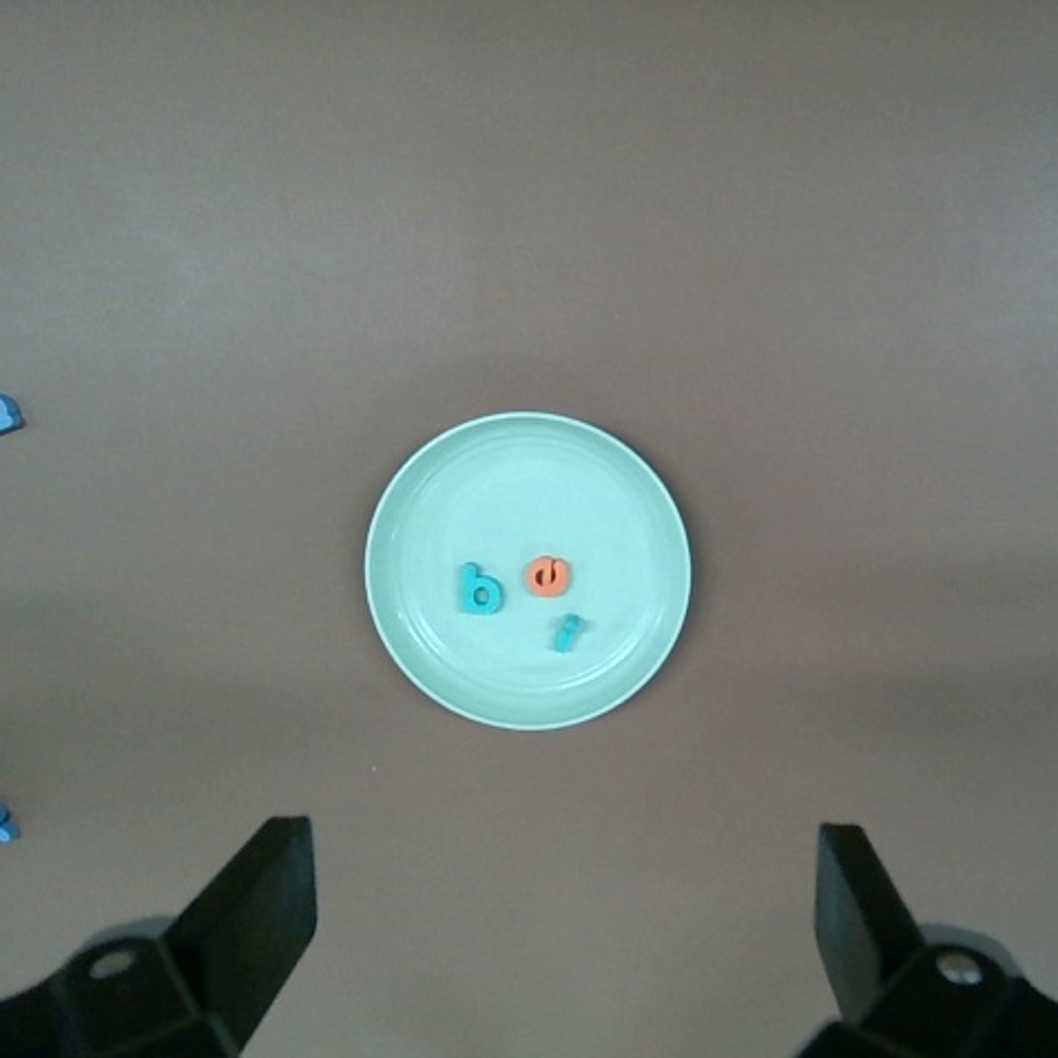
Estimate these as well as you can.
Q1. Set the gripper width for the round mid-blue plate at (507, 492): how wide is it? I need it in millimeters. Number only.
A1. 197

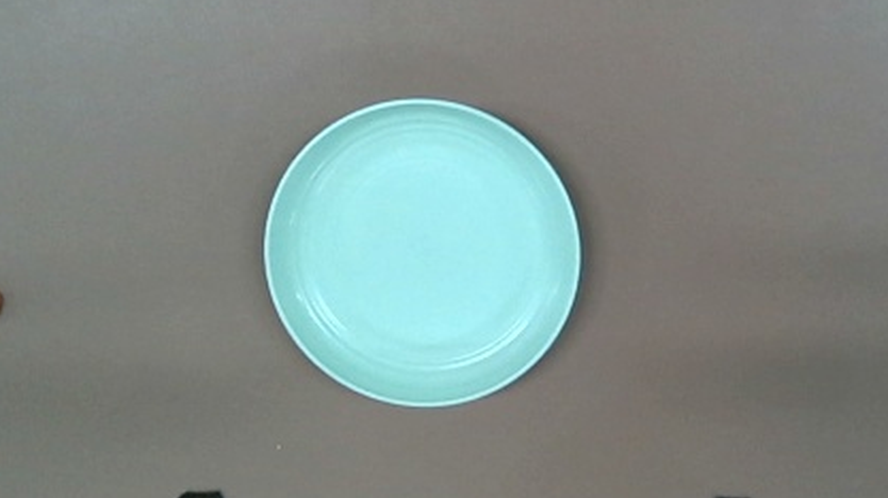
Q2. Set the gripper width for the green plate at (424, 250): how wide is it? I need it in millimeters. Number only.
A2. 199

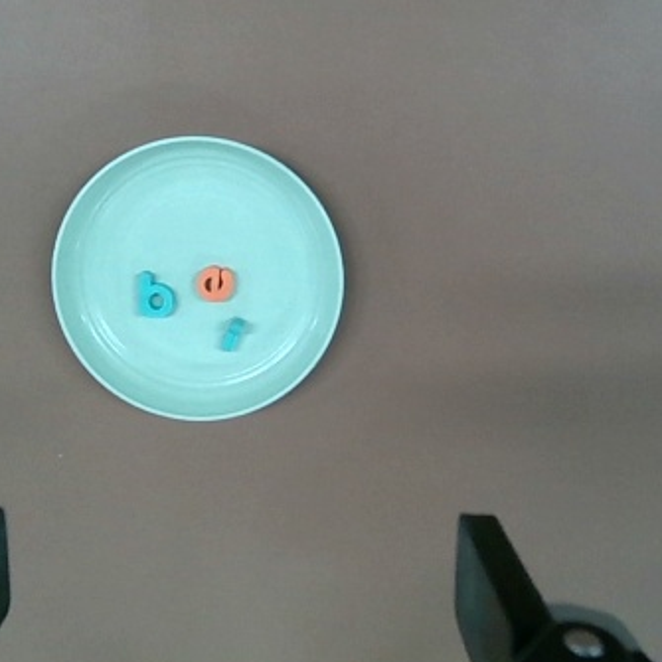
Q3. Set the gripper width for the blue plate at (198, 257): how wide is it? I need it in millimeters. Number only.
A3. 198

